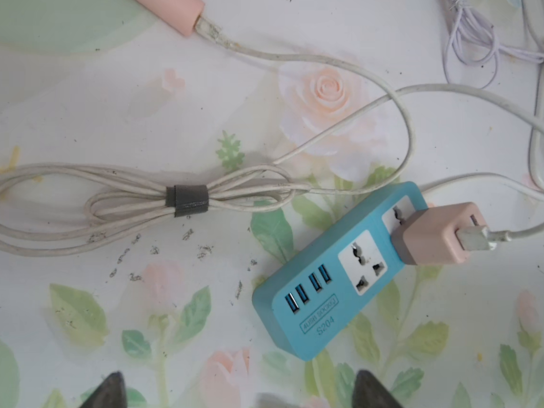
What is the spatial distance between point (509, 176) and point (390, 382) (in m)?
0.260

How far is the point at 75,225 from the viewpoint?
0.187 meters

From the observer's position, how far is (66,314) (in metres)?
0.179

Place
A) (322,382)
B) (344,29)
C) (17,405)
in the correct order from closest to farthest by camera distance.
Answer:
(17,405) < (322,382) < (344,29)

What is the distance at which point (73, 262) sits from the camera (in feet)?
0.606

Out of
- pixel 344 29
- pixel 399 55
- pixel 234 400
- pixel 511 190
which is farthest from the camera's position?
pixel 511 190

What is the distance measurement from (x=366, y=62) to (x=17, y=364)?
0.344 meters

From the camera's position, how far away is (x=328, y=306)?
0.740ft

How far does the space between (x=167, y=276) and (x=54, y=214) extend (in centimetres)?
7.7

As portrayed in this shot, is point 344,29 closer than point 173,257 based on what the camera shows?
No

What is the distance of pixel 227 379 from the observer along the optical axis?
21.7cm

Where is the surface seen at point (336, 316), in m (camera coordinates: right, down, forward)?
(0.044, 0.074, 0.227)

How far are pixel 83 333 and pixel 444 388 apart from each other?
30.4 cm

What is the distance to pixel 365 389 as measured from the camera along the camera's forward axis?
0.090m

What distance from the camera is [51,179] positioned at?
18.5 centimetres

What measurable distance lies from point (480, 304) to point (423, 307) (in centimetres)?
7.7

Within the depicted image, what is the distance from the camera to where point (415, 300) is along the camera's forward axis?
30.1cm

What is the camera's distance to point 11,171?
0.561ft

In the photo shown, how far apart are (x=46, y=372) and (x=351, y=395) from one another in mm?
217

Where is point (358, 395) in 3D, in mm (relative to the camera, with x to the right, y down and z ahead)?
(24, 52, 95)

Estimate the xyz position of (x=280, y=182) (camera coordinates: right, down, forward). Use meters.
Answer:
(0.005, -0.015, 0.256)

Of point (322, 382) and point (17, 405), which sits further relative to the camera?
point (322, 382)

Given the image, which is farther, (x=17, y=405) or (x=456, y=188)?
(x=456, y=188)
